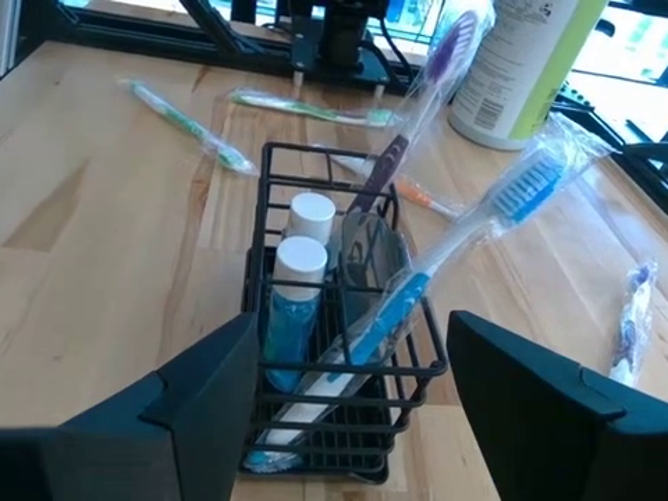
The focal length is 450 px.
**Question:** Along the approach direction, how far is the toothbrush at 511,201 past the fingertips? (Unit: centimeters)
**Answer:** 5.4 centimeters.

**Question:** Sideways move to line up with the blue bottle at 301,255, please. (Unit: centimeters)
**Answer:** Left by 1.8 centimeters.

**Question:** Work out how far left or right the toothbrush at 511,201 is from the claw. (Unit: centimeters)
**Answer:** Right by 5.5 centimeters.

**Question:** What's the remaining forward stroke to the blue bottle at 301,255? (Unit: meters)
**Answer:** 0.091 meters.

